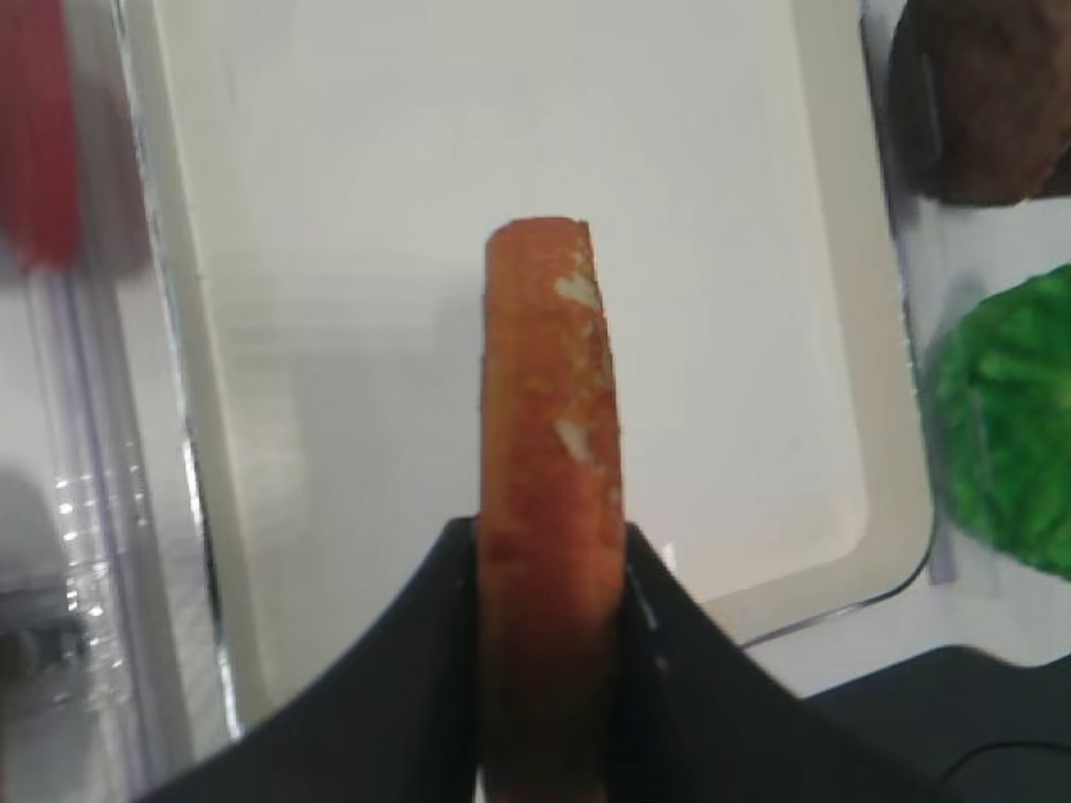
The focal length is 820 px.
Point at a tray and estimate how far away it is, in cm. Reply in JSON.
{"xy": [340, 149], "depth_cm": 25.8}
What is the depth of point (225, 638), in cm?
23.6
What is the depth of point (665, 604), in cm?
9.1
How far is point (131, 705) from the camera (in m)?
0.221
